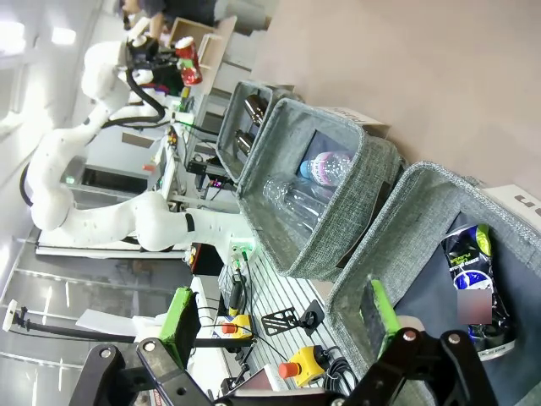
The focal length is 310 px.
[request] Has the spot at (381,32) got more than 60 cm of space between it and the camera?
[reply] No.
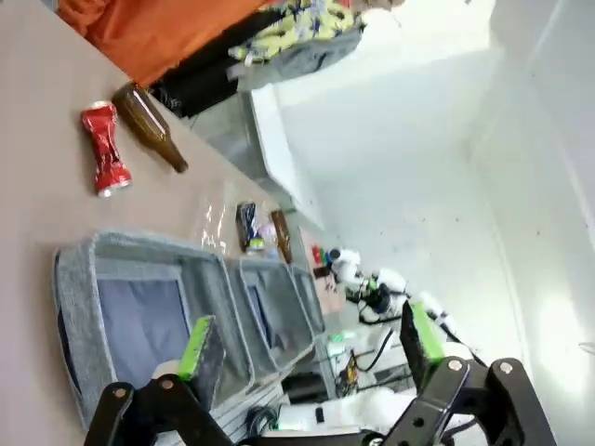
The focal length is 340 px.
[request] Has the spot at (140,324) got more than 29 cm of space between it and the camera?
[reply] Yes.
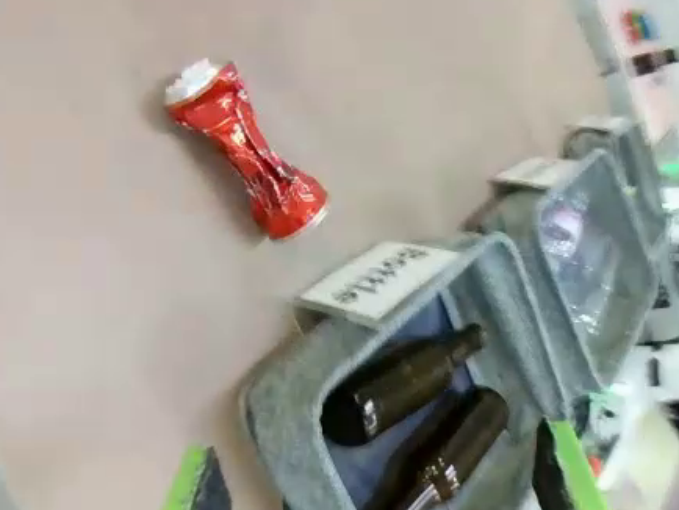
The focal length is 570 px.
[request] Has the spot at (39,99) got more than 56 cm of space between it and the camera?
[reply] No.
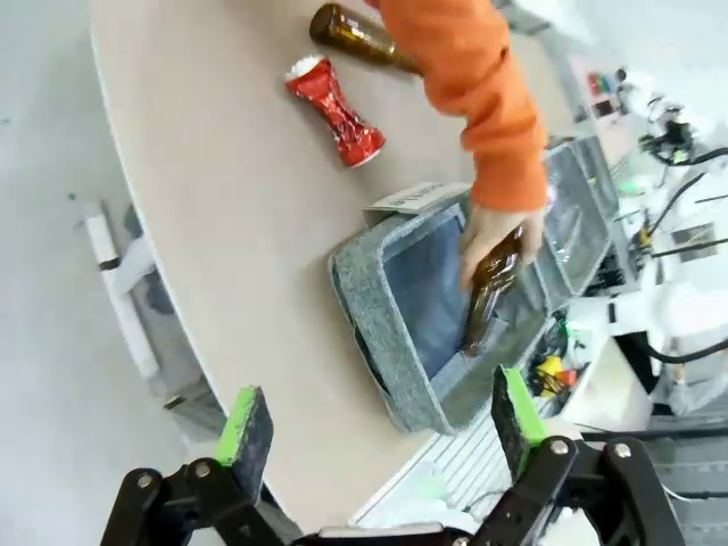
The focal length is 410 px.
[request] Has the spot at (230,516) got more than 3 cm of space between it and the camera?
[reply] Yes.
